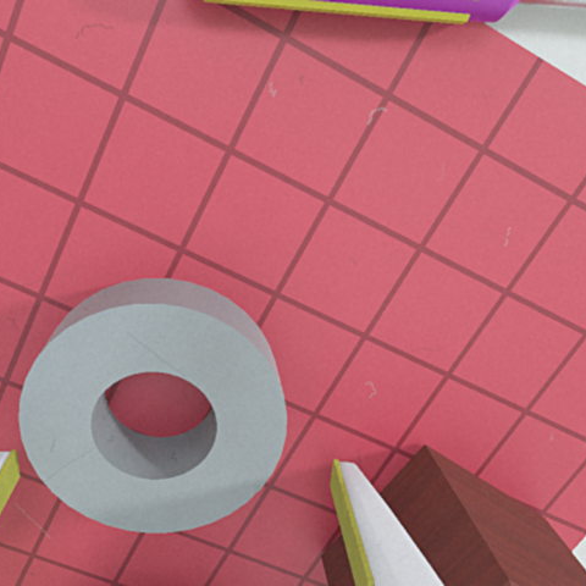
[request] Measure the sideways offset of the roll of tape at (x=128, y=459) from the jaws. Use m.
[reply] Left: 0.013 m.
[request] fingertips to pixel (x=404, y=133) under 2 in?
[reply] No.
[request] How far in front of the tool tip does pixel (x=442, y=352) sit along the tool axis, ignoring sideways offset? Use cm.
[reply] About 1.9 cm.
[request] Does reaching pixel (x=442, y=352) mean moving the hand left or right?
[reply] Right.
